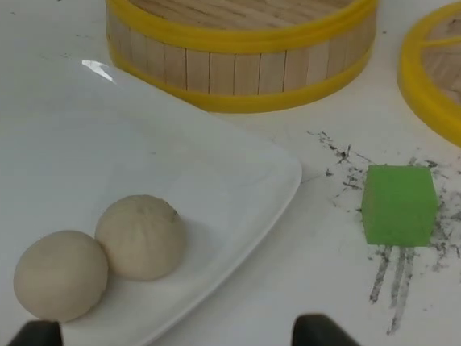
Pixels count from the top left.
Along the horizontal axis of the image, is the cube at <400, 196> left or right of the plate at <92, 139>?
right
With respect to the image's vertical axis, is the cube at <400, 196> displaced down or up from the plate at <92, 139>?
down
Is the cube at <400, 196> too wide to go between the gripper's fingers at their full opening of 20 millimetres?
Yes
